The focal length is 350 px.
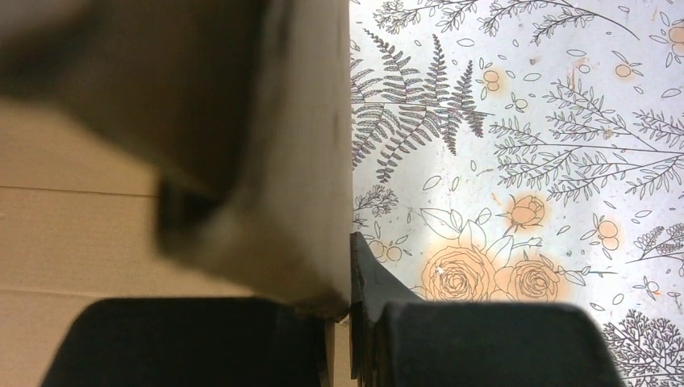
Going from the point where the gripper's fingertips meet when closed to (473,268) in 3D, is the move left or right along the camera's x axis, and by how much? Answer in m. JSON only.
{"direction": "right", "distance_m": 0.072}

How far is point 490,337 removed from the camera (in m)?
0.031

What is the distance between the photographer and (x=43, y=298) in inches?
7.80

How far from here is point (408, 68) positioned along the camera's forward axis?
0.214 m

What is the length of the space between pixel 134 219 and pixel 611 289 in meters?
0.270

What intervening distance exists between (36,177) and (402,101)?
0.216m

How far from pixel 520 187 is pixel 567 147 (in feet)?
0.122

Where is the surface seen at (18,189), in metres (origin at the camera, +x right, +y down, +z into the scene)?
(-0.190, -0.005, 0.201)

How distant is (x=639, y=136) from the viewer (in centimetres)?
20.1

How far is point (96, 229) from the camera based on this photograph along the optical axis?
201 mm

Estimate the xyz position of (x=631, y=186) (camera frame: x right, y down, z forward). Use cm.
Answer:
(16.3, -0.6, 19.6)

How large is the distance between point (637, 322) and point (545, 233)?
65 millimetres

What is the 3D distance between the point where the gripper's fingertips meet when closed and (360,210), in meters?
0.053

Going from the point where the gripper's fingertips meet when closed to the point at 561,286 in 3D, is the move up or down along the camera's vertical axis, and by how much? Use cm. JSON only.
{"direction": "down", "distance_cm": 3.0}

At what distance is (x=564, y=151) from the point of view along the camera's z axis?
201 millimetres

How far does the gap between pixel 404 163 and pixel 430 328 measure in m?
0.177

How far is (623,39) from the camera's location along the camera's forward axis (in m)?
0.211

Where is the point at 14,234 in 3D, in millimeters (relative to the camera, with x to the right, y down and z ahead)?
(-193, 21, 202)

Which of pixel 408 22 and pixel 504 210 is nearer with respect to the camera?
pixel 504 210

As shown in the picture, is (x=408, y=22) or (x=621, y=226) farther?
(x=408, y=22)

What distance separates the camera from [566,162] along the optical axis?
0.656 ft

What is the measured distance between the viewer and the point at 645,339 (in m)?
0.182

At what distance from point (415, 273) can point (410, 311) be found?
16.7 centimetres

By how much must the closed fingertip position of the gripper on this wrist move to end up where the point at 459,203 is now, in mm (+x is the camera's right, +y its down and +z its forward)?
(66, -15, 50)
